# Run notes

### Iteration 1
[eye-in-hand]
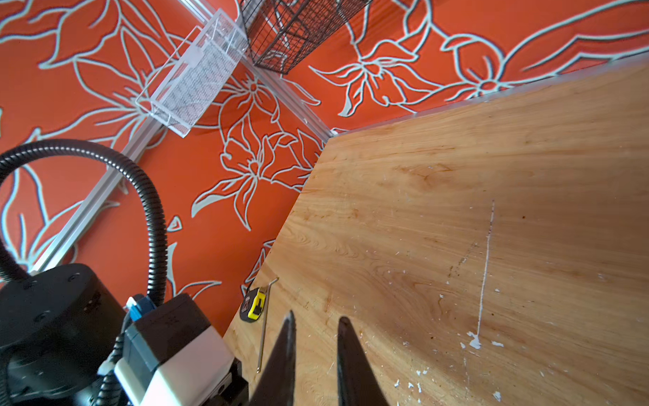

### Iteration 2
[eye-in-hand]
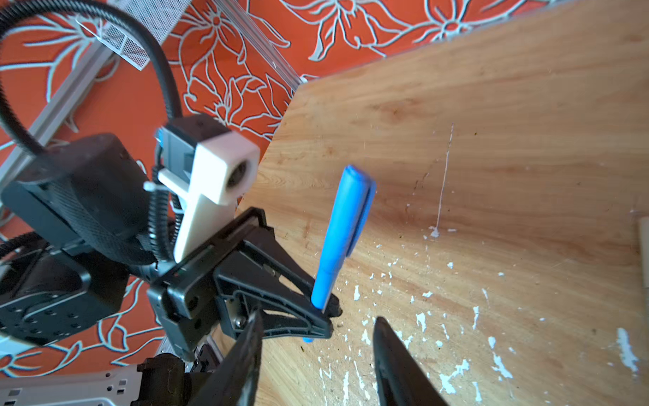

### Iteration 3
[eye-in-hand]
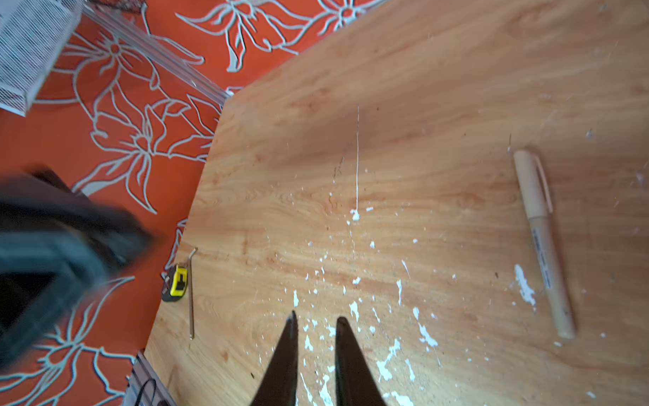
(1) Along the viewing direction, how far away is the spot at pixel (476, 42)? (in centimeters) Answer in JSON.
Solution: {"value_cm": 28.1}
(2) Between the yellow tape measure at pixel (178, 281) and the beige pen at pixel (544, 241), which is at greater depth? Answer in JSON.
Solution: {"value": "yellow tape measure"}
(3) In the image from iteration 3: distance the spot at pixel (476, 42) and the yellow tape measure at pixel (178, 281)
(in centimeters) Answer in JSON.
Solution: {"value_cm": 67.1}
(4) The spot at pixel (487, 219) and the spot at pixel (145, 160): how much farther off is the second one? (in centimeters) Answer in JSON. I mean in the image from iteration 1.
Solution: {"value_cm": 24.8}
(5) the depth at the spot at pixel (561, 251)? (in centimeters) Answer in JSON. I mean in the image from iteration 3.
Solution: {"value_cm": 19.0}
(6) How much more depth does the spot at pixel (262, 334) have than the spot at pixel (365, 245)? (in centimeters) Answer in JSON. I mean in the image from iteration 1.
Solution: {"value_cm": 8.4}
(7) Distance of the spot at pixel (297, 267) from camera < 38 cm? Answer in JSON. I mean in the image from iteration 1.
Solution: {"value": false}
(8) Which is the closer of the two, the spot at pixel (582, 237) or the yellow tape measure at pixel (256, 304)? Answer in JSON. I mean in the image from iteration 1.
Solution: {"value": "spot at pixel (582, 237)"}
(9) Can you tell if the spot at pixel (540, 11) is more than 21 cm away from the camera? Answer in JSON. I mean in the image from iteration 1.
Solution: {"value": true}
